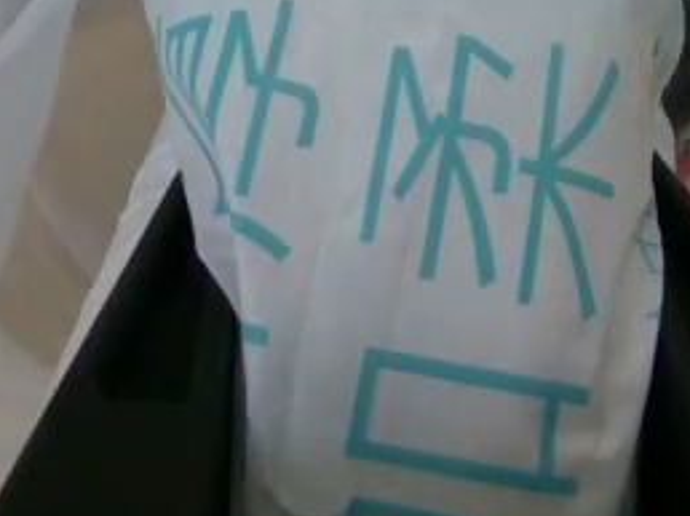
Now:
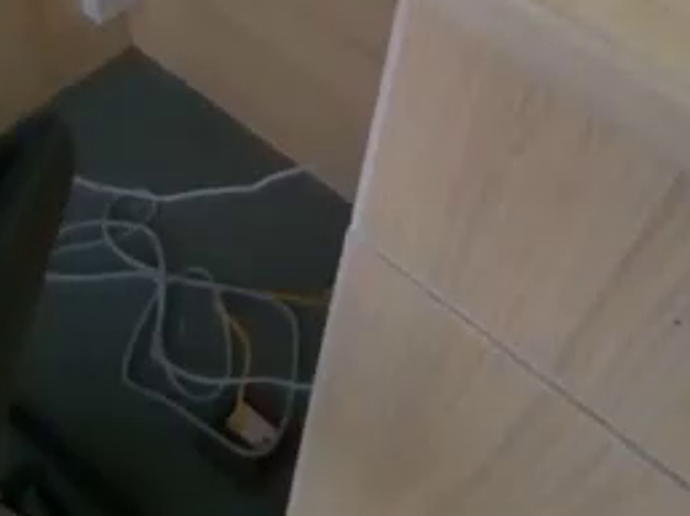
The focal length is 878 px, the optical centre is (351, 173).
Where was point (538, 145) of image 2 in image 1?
out of view
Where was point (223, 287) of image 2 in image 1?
out of view
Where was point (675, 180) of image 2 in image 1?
out of view
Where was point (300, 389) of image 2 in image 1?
out of view
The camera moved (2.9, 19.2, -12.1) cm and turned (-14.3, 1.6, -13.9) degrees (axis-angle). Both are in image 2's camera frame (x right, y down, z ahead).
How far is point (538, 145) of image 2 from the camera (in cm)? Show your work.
Match in image 1: out of view, so can't triangulate
Depth by eye: about 22.4 cm
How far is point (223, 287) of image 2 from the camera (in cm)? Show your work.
Match in image 1: out of view, so can't triangulate
Depth by eye: about 114.7 cm
